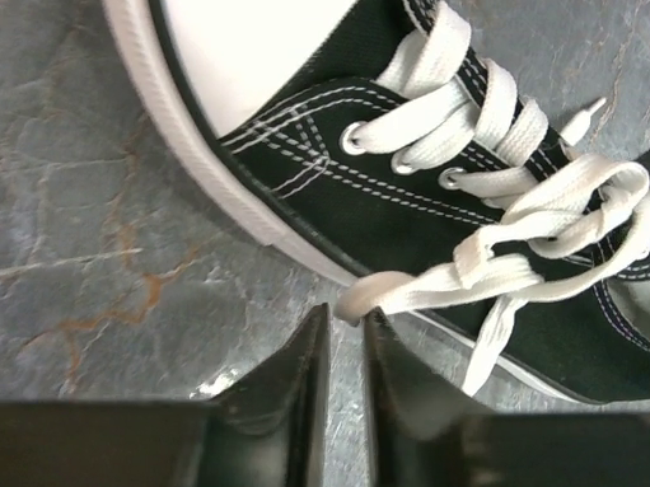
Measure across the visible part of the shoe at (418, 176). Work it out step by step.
Actual span: about 7.9 cm
Opposite edges: (327, 276), (510, 77)
Apparent span = sqrt((510 - 327)^2 + (276 - 77)^2) = 270 px
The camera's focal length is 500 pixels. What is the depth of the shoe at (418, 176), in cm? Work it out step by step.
Depth = focal length * actual span / apparent span = 500 * 7.9 / 270 = 14.6 cm
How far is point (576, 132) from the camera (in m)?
0.225
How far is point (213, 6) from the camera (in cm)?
11.2
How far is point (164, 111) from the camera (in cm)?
12.4
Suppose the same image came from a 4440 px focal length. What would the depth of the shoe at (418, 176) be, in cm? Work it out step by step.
Depth = focal length * actual span / apparent span = 4440 * 7.9 / 270 = 129.9 cm
